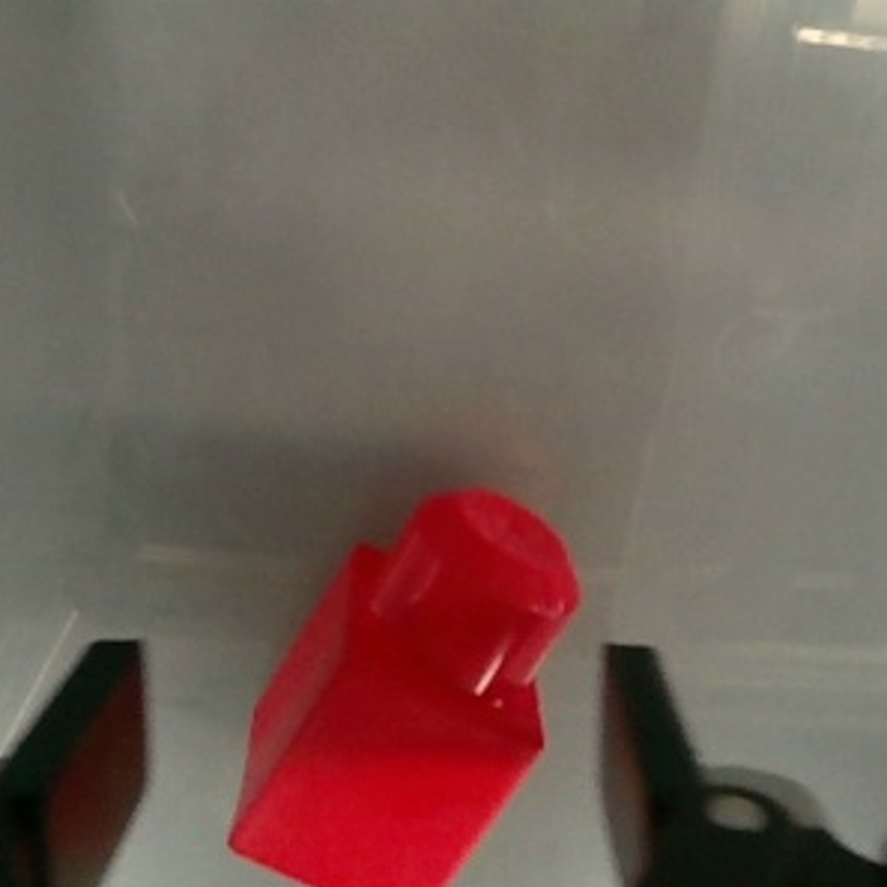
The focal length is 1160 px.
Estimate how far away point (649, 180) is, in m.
0.161
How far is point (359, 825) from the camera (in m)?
0.158
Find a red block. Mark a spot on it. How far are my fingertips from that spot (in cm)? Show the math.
Where the fingertips would meet: pixel (369, 743), depth ~ 16.4 cm
Red block: pixel (401, 706), depth ~ 15.2 cm
Ahead = object depth - fingertip depth = 15.2 - 16.4 = -1.2 cm
Right of the fingertips ~ 0.5 cm
Down from the fingertips ~ -1.0 cm
Distance = sqrt(ahead**2 + right**2 + down**2) = sqrt((-1.2)**2 + 0.5**2 + (-1.0)**2) = 1.6 cm
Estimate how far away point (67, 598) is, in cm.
18.4
